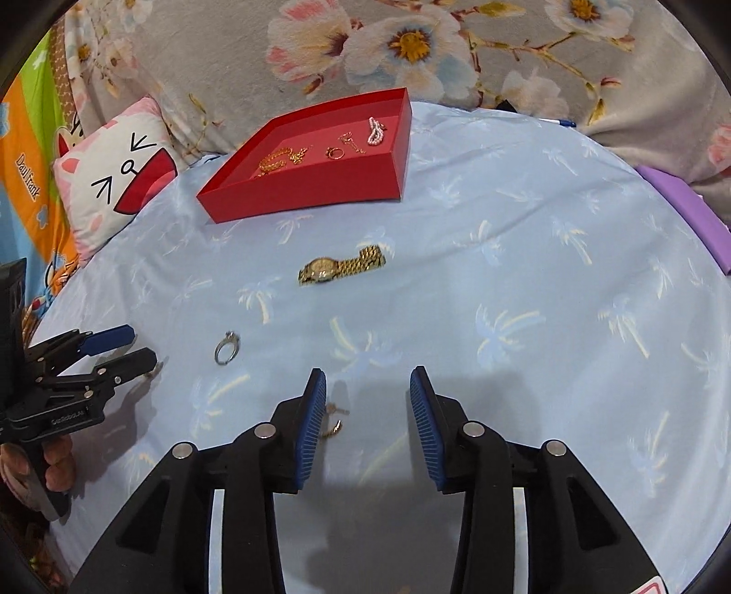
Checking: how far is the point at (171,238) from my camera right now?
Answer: Approx. 32.8cm
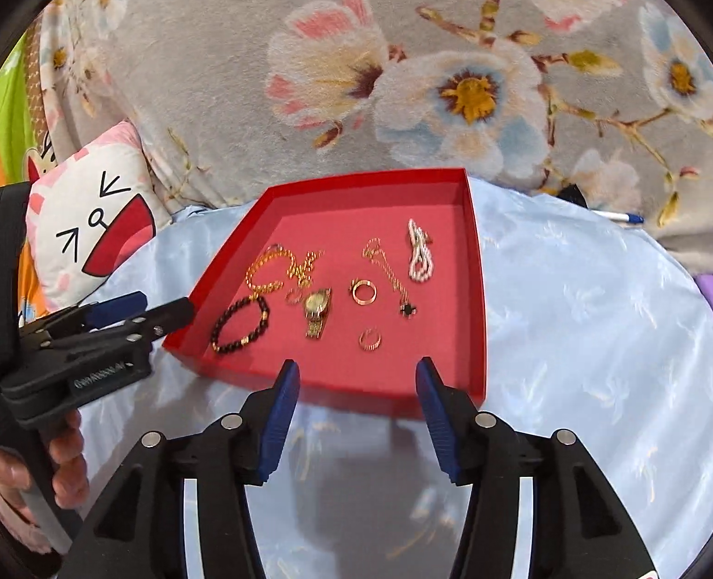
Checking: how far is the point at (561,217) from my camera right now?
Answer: Approx. 26.3cm
